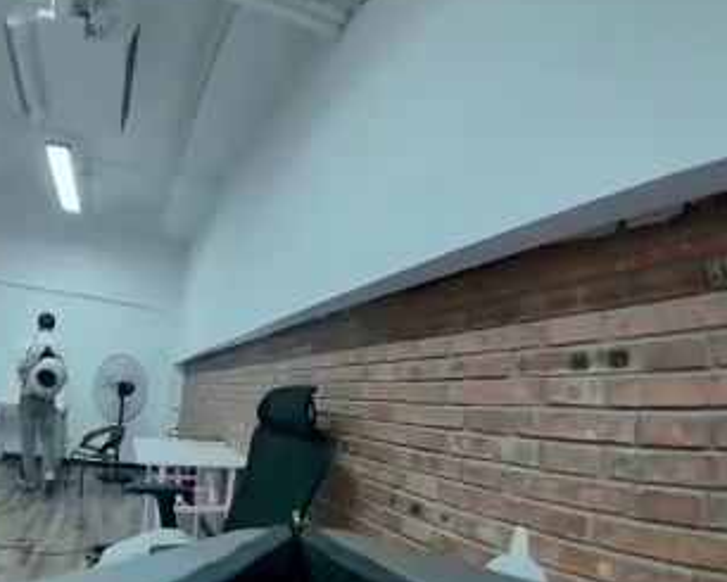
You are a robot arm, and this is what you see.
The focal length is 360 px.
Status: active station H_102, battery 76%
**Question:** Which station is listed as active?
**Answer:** H_102

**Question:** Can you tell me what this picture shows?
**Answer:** It shows a room with a brick and white wall, a black high-backed chair, a white table, a fan and a person standing at the far end.

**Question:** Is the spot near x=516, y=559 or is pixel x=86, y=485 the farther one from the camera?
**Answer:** pixel x=86, y=485

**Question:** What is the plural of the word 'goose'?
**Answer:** Geese

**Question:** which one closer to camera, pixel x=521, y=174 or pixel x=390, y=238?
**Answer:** pixel x=521, y=174

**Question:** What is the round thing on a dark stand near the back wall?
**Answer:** A standing fan

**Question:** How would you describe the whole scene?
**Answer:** This is an indoor space with a wood-look floor, white walls and a stretch of exposed brick along the right. A black chair with a headrest stands near a white table, and a fan and another chair are further back. A person wearing a backpack stands at the far left, and a bright light hangs from the ceiling.

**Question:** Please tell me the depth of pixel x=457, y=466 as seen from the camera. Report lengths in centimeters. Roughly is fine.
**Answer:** 76cm

